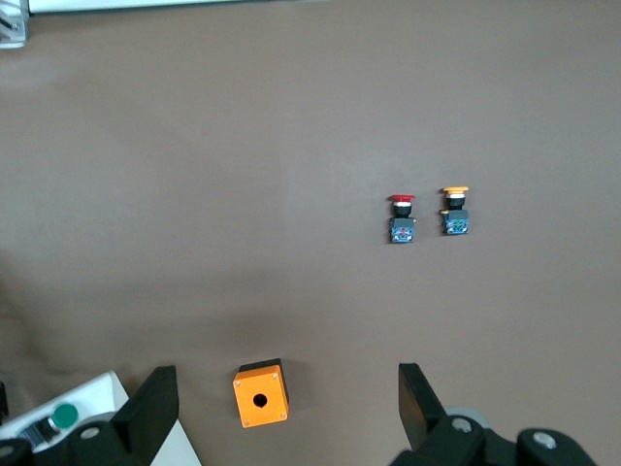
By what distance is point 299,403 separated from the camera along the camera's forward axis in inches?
25.45

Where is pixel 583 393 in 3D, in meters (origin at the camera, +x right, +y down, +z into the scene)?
(0.470, 0.276, 0.646)

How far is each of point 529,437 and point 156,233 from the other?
24.51 inches

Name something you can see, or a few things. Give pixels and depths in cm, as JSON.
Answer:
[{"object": "button", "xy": [63, 416], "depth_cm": 54.8}]

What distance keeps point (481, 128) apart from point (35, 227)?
76.7 centimetres

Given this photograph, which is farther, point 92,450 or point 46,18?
point 46,18

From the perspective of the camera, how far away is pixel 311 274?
63.4cm

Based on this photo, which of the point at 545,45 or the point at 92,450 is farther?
the point at 545,45

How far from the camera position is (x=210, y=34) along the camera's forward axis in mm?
612

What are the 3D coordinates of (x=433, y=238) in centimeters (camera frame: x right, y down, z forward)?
(20.2, 0.6, 63.0)

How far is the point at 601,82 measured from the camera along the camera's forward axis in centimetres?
61.6

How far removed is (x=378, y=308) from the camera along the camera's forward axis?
63.7cm

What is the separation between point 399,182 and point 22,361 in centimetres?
71.2

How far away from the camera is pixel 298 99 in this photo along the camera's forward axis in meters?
0.62

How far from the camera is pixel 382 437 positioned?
0.65 metres

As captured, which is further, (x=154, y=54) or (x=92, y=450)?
(x=154, y=54)

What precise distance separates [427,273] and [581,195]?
29.1 cm

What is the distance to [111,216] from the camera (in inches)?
24.69
